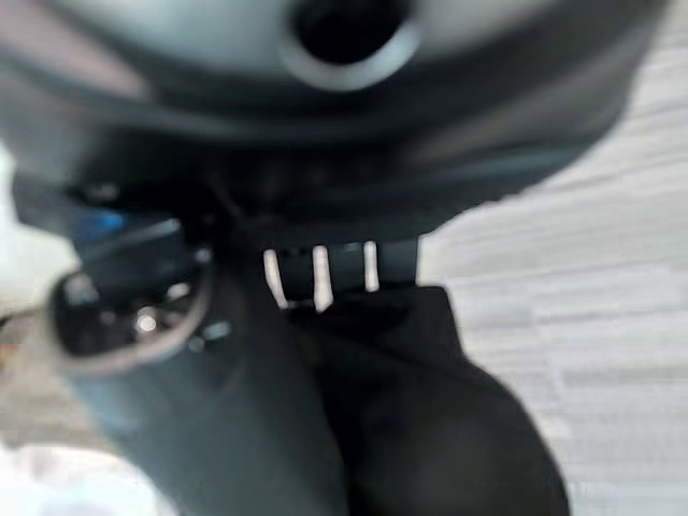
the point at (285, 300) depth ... 127 millimeters
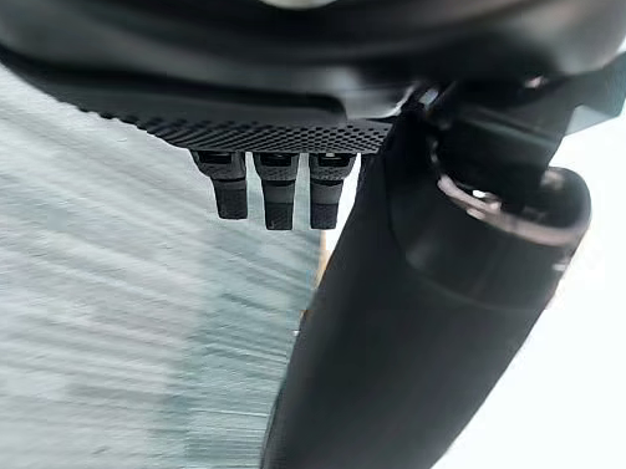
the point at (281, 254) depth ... 854 millimeters
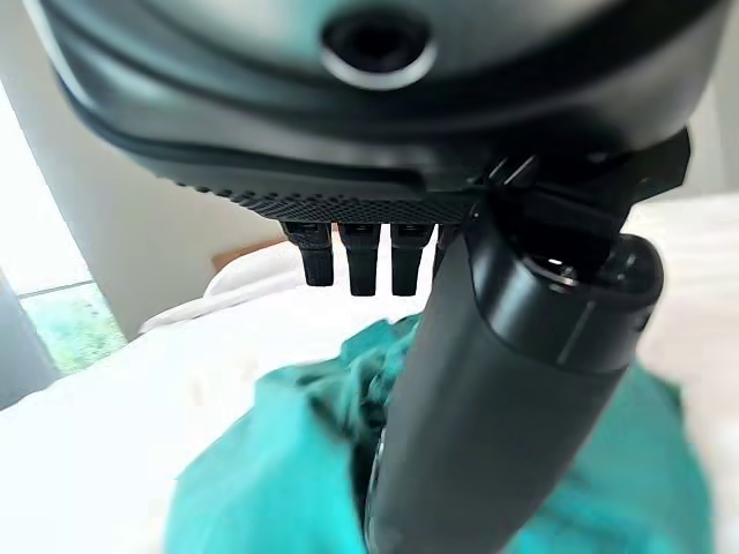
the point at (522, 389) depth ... 61 millimeters
